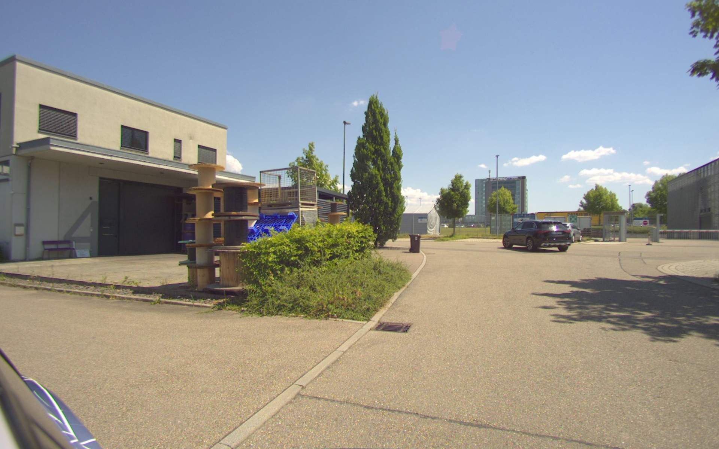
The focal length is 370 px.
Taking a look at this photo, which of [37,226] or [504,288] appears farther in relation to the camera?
[37,226]

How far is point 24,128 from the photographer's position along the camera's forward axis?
56.2ft

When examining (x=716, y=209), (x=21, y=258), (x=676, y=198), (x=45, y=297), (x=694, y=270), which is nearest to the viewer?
(x=45, y=297)

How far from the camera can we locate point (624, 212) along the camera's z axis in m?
29.2

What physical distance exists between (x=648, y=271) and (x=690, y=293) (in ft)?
11.4

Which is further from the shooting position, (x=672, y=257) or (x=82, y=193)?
(x=82, y=193)

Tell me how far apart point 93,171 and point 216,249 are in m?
16.7

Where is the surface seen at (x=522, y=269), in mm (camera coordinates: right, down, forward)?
(5107, 1354, 11322)

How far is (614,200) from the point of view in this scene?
238 feet

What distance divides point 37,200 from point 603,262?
78.4 feet

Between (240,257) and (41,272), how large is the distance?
9.90 meters

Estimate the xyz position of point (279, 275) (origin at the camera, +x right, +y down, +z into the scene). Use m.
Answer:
(-1.41, 0.96, 7.06)

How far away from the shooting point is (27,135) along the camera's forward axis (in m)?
17.3

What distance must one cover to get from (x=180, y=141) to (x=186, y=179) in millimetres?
2469

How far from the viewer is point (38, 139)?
15852 mm

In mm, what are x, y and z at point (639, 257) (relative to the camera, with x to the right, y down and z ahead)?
(10933, 1274, 14300)

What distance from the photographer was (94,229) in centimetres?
1978

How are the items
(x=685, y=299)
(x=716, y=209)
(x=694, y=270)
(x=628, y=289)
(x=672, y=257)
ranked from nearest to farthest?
(x=685, y=299) < (x=628, y=289) < (x=694, y=270) < (x=672, y=257) < (x=716, y=209)

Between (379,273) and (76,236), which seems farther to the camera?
(76,236)

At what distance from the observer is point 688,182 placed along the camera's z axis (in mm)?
52199

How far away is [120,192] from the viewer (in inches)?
839

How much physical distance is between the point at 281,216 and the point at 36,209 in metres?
15.5

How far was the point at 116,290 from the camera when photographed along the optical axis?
8.87 meters
